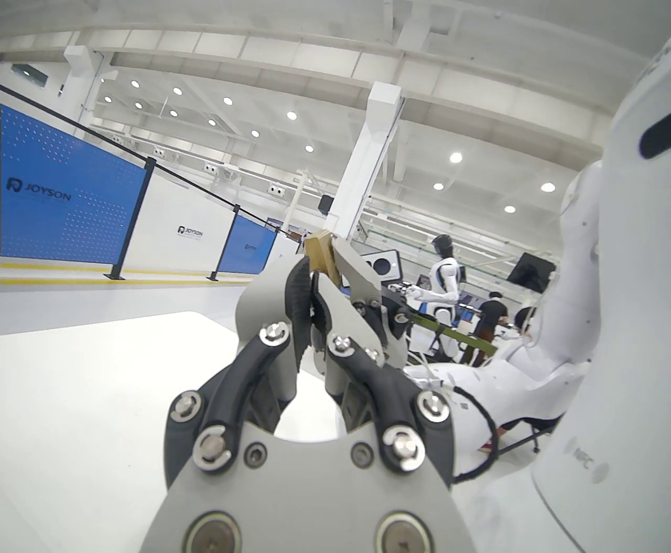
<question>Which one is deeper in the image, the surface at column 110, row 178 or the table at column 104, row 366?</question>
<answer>the surface at column 110, row 178</answer>
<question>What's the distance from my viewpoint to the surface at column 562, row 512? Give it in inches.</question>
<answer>about 5.4 in</answer>
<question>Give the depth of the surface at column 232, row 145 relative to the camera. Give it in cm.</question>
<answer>about 723.9 cm</answer>
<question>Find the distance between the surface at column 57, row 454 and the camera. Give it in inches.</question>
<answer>about 9.7 in</answer>
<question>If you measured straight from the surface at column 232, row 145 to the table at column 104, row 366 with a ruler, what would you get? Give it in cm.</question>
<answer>about 825.1 cm</answer>
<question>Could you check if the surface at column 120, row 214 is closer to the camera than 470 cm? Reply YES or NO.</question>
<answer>YES</answer>
